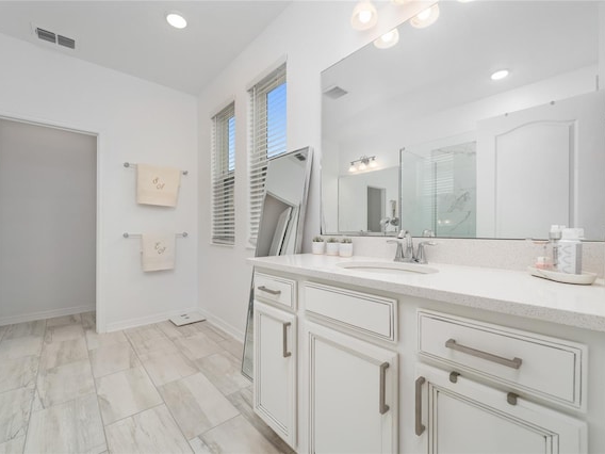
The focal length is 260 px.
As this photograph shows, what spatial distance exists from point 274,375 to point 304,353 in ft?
0.85

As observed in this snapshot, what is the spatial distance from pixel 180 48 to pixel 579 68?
2800mm

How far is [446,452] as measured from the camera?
0.66 metres

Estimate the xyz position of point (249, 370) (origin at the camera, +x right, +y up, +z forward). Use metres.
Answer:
(-0.37, -1.01, 1.83)

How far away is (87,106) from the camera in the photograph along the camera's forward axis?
2.58 metres

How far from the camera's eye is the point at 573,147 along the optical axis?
0.90 metres

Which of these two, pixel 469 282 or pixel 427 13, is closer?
pixel 469 282

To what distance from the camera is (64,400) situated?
156 centimetres

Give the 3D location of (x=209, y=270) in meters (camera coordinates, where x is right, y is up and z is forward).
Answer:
(-1.06, -0.49, 2.96)

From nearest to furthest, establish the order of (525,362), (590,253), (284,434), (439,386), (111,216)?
(525,362)
(439,386)
(590,253)
(284,434)
(111,216)

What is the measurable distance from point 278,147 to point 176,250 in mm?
1881

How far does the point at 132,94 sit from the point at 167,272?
200cm

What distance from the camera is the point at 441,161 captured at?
1.19 metres

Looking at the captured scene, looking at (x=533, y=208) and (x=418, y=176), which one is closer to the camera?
(x=533, y=208)

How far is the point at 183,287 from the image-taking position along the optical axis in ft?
10.3

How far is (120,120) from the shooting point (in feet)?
8.99

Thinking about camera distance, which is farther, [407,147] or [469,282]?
[407,147]

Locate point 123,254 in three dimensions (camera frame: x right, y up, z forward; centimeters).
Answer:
(-189, -29, 274)

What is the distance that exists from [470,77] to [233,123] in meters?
2.20

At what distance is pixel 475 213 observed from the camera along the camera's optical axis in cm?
109

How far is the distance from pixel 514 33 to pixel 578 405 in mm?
1241

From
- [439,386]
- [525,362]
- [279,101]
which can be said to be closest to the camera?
[525,362]

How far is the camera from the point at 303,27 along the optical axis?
1.83 m
